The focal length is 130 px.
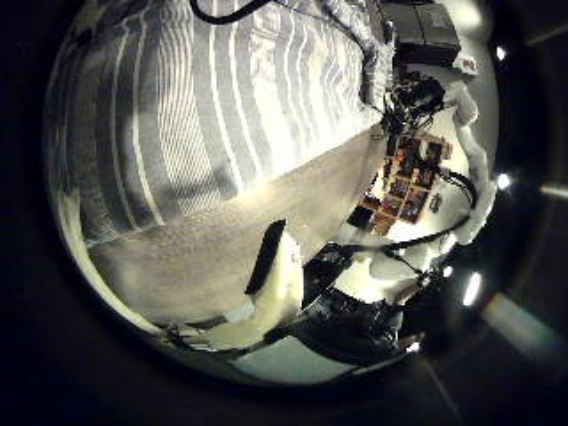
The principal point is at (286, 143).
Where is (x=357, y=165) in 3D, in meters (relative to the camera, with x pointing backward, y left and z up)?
(-0.329, -0.190, -0.060)

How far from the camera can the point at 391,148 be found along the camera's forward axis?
2.01m

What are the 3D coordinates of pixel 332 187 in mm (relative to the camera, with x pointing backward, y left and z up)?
(-243, -89, -84)

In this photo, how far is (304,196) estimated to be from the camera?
7.17 inches

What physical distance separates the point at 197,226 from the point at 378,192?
1.87 meters

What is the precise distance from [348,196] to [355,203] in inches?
5.53

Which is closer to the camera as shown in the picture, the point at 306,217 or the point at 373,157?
the point at 306,217

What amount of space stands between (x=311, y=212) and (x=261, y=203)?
0.11m

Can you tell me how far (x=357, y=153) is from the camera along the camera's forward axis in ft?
1.01

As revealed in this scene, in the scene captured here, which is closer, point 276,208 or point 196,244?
point 196,244

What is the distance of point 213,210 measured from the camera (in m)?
0.10

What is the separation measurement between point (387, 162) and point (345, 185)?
229.8 cm

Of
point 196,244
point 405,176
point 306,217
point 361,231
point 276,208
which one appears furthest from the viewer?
point 405,176

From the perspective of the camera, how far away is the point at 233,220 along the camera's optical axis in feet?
0.36

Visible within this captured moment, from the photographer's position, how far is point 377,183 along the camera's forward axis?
1435 millimetres

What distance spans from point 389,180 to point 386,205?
640 millimetres

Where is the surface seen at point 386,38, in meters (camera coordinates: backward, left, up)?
(-0.458, -0.513, 0.542)

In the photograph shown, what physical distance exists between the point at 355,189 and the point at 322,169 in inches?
10.13

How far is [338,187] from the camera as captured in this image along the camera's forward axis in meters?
0.26

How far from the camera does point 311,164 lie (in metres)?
0.18

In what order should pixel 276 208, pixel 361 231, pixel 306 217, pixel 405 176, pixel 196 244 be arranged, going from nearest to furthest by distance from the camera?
pixel 196 244, pixel 276 208, pixel 306 217, pixel 361 231, pixel 405 176

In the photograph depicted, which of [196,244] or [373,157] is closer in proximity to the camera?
[196,244]

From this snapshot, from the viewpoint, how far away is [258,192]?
0.12 metres
